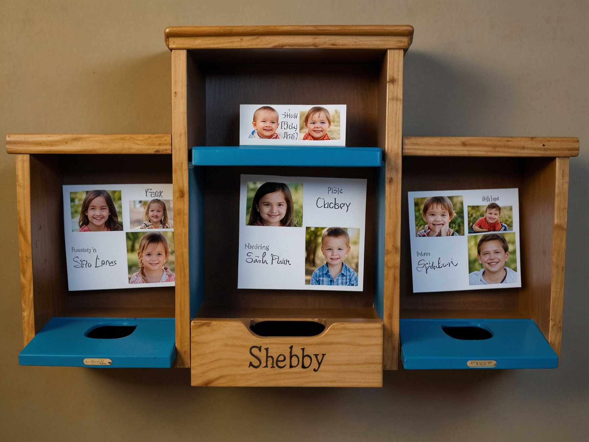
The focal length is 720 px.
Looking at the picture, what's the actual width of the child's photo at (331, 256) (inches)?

2.9 in

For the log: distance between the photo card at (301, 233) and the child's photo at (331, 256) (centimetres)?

5.4 cm

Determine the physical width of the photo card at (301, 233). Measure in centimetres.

17.1 cm

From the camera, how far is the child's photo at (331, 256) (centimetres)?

99.9 cm

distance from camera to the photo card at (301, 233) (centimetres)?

99.4 cm

